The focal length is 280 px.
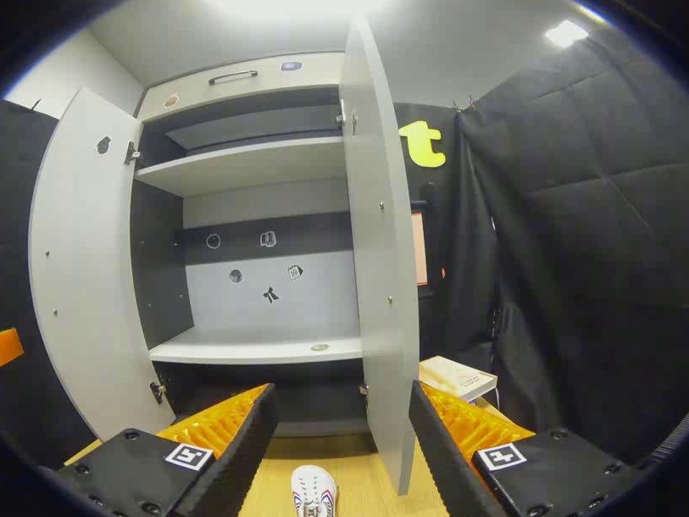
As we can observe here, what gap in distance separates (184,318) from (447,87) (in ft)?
4.283

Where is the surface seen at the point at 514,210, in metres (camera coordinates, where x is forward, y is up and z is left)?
(0.770, 0.193, -0.575)

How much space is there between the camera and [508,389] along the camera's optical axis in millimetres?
684

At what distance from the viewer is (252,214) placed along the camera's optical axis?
0.752m

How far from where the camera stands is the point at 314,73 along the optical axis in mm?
505

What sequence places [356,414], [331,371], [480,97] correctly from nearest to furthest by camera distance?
1. [356,414]
2. [331,371]
3. [480,97]

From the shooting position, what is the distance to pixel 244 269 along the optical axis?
0.740 metres

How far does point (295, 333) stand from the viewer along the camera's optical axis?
25.02 inches

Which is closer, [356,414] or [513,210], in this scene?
[356,414]

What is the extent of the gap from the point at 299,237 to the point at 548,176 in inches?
32.88

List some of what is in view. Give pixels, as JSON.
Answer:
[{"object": "flat book-like box", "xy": [458, 378]}, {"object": "white shoe", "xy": [315, 488]}]

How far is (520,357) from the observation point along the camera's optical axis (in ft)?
2.277

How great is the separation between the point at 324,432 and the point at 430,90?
1239 mm

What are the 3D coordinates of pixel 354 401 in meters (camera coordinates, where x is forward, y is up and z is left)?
(0.546, -0.376, -0.024)

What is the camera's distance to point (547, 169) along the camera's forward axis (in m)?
0.649

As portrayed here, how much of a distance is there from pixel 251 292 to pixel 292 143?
1.561ft

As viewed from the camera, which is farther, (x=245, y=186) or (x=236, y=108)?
(x=245, y=186)

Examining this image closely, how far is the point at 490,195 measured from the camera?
0.773 meters
